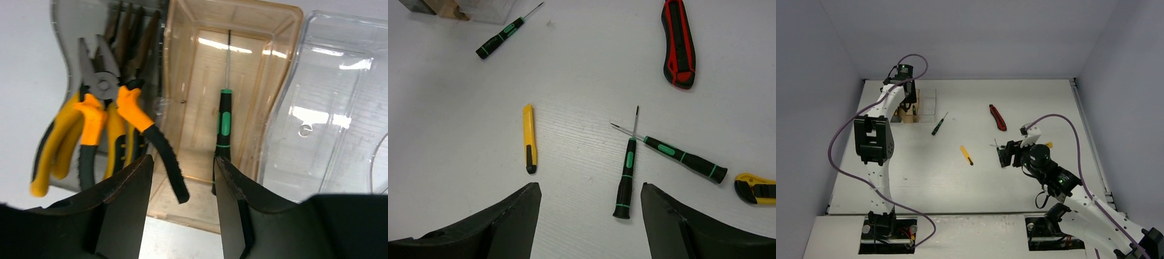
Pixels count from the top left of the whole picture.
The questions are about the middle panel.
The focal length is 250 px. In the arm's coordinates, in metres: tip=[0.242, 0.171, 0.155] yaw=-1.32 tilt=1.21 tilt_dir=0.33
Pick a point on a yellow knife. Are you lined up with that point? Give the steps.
Yellow knife: at (765, 190)
Spot straight below the gripper: (618, 214)
Gap right in the picture: about 0.154 m
Gap up in the picture: about 0.019 m
Picture right, in the arm's axes = (cos(yaw), sin(yaw)) = (cos(-1.32), sin(-1.32)) = (0.248, -0.969)
Picture up, in the arm's axes = (-sin(yaw), cos(yaw)) = (0.969, 0.248)
Move = gap right * picture right + gap up * picture up = 0.154 * (0.248, -0.969) + 0.019 * (0.969, 0.248) = (0.057, -0.145) m
Target = tip + move = (0.242, 0.171) + (0.057, -0.145) = (0.299, 0.026) m
Length of the move = sqrt(0.057^2 + (-0.145)^2) = 0.156 m
Lined up (within 0.02 m)? 0.156 >= 0.02, so no
